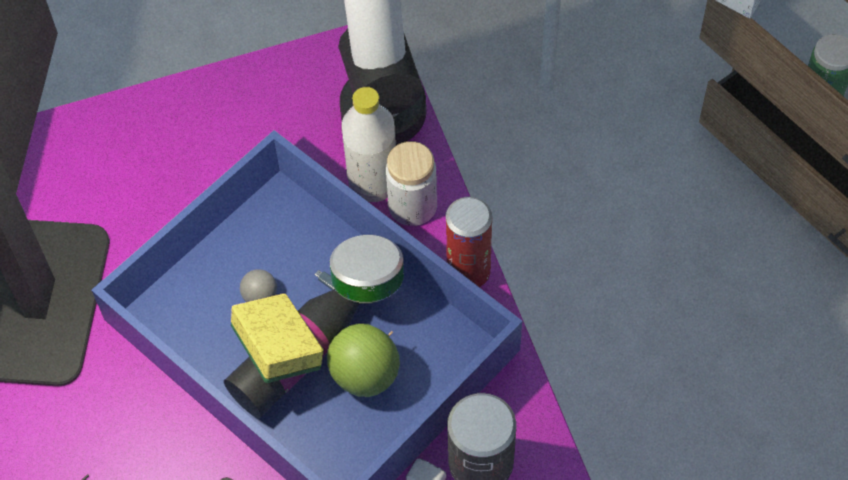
Question: For this image, determine the depth of the point at 47,318. Measure in meters. Tell me briefly.
Answer: Roughly 1.87 m from the viewpoint.

Question: how far away is the jar seen at 411,183 from the camera in this shot
Measure in meters. Tell me briefly.
Answer: I'd say 1.86 m.

Question: what is distance of the sponge seen at 276,338 to the camera
Measure in meters. Tell me briefly.
Answer: The sponge seen at 276,338 sits about 1.77 m away.

Question: The point at 225,330 or the point at 64,25: which one is nearer the camera? Tell me briefly.
Answer: Going with the point at 225,330.

Question: What distance is there between the can seen at 469,239 and the jar seen at 411,183? Measure in meters. Tell me briefly.
Answer: The distance is about 0.12 m.

Question: depth from camera for the can seen at 469,239
Measure in meters. Tell me briefly.
Answer: Looks like 1.79 m.

Question: Need the farther of the point at 411,21 and the point at 424,221 from the camera. Tell me briefly.
Answer: The point at 411,21 is deeper.

Question: If I'm looking through this camera, how far away is the point at 249,435? Measure in meters. Tell me briefly.
Answer: The camera is 1.75 m from the point at 249,435.

